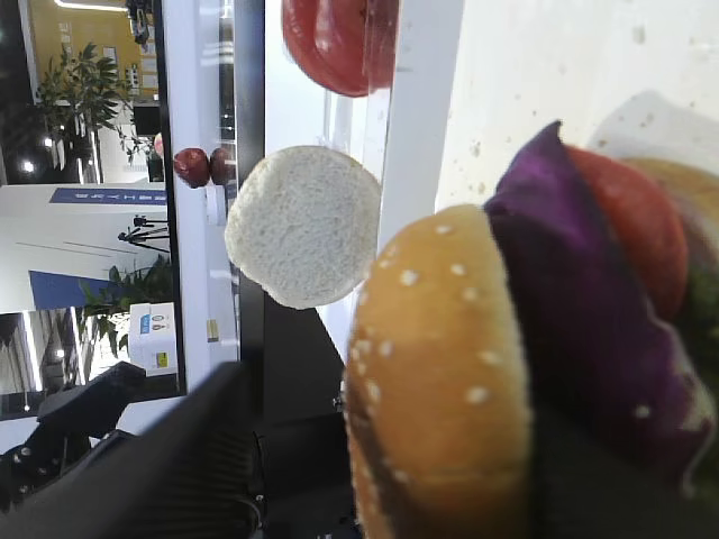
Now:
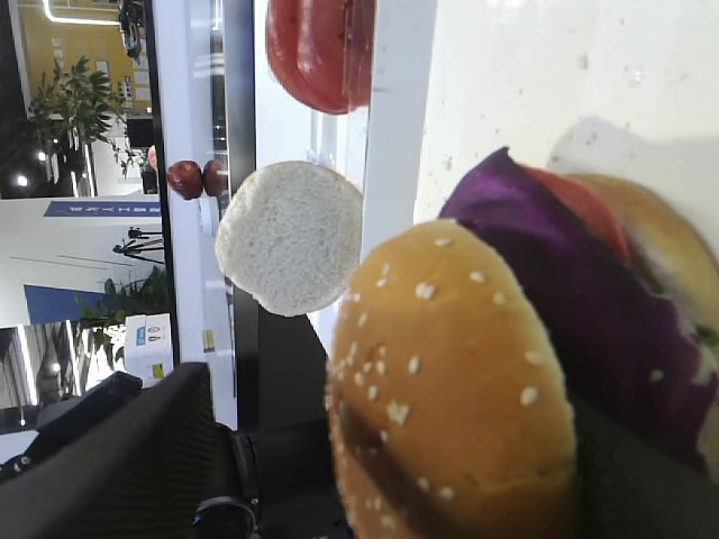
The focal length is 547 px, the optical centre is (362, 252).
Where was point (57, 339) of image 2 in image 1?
[62, 326]
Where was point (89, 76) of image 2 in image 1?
[96, 62]
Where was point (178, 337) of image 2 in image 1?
[181, 326]
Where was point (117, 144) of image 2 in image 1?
[123, 131]
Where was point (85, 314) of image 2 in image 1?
[90, 301]
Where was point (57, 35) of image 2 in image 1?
[65, 20]
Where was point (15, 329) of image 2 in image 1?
[19, 315]
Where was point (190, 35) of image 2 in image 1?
[199, 22]
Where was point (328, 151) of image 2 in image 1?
[342, 137]
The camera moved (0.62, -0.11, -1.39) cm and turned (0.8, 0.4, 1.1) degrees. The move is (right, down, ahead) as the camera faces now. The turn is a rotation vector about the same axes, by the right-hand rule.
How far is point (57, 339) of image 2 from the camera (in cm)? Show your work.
Match in image 1: (62, 326)
Lens distortion: small
Without the rotation = (62, 326) rotated by (-0.8, -0.4, -1.1) degrees = (58, 340)
Shift in x = 58 − 57 = 1 px, too small to triangulate
Estimated depth ≈ 459.8 cm
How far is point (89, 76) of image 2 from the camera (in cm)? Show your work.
Match in image 1: (96, 62)
Lens distortion: small
Without the rotation = (96, 62) rotated by (-0.8, -0.4, -1.1) degrees = (89, 75)
Shift in y = 75 − 76 = -1 px, too small to triangulate
Estimated depth ≈ 489.5 cm
